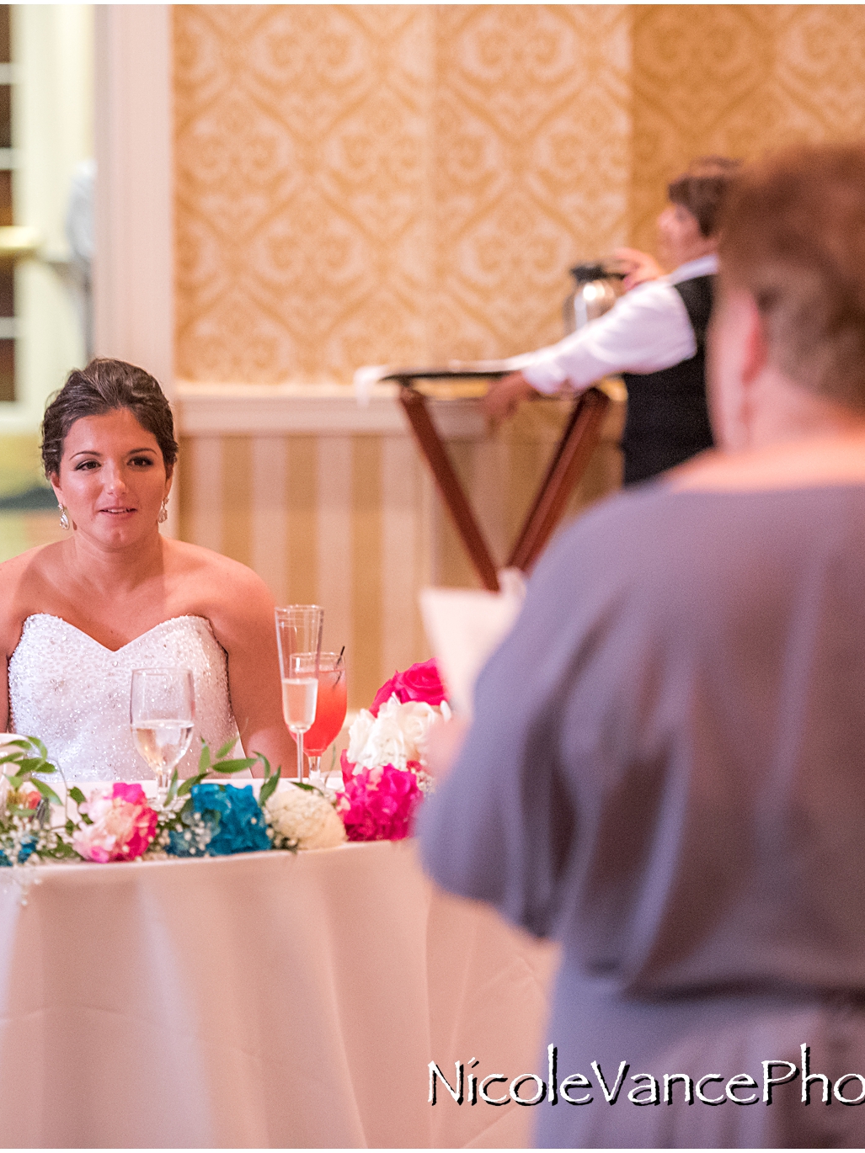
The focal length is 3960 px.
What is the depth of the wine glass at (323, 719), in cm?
405.1
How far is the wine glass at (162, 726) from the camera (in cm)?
388.6
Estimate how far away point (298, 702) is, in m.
4.003
